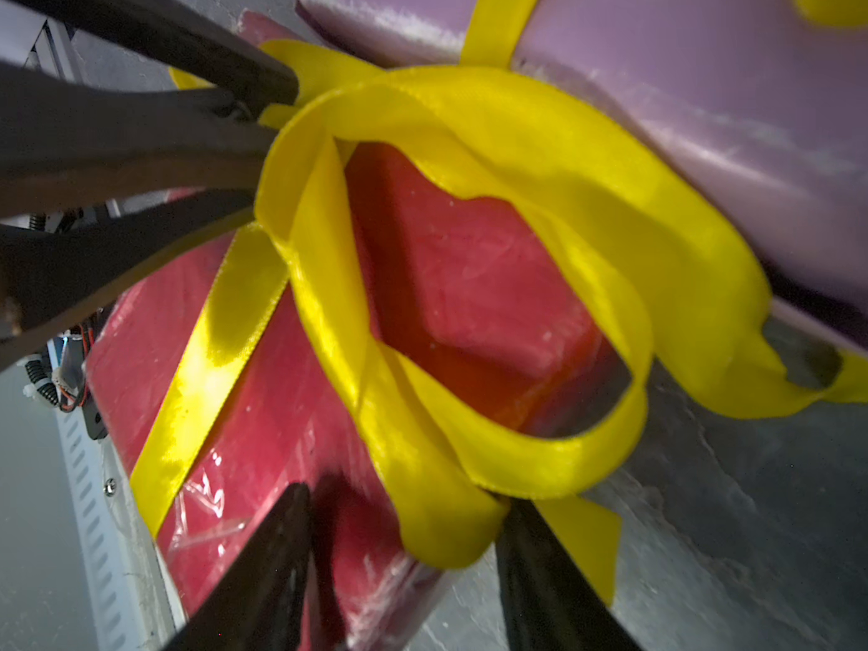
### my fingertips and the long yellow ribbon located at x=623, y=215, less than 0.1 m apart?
yep

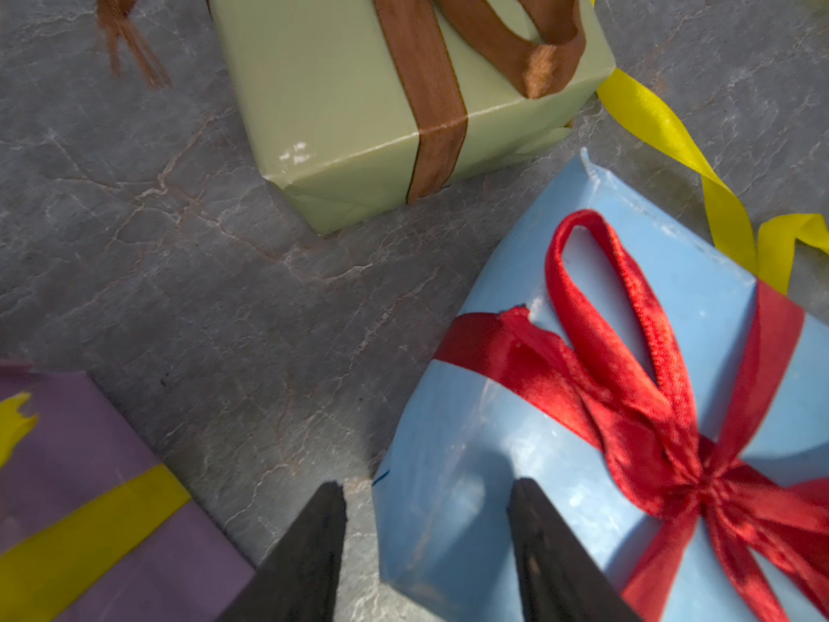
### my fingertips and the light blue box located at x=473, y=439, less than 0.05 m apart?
yep

